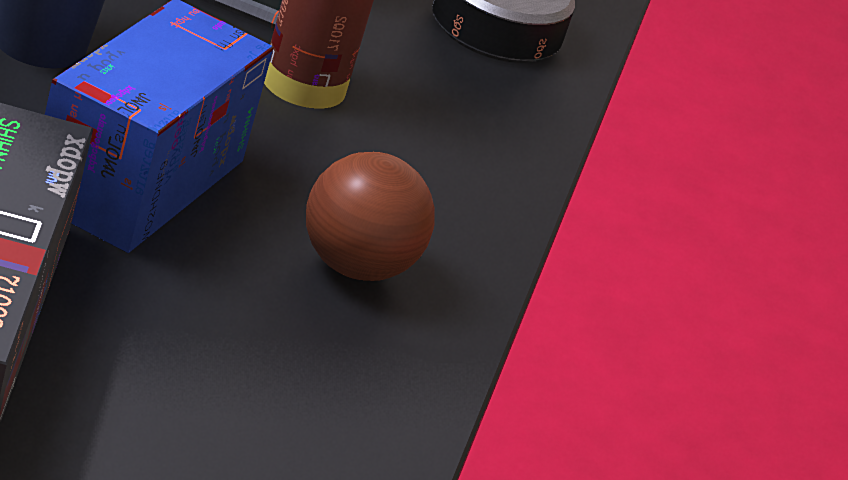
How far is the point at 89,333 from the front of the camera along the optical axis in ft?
3.939

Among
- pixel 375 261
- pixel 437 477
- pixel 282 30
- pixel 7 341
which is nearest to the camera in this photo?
pixel 7 341

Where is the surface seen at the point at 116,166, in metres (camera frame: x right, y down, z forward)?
(-0.153, -0.037, 1.241)

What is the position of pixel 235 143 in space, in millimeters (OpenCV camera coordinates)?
(-101, -52, 1335)

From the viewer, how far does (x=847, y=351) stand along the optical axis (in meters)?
2.877

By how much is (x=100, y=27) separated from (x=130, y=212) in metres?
0.219

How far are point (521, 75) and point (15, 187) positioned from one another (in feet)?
1.436

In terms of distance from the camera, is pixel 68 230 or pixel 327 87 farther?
pixel 327 87

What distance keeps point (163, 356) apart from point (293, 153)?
214 millimetres

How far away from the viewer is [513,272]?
1343mm

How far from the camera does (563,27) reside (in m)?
1.536

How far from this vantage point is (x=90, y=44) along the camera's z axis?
4.650 ft

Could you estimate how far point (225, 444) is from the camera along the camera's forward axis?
1.160 metres

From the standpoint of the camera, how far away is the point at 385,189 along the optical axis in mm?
1258

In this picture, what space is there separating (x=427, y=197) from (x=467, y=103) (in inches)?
8.29

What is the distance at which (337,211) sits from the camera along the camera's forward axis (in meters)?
1.259

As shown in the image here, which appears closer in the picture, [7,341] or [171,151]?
[7,341]
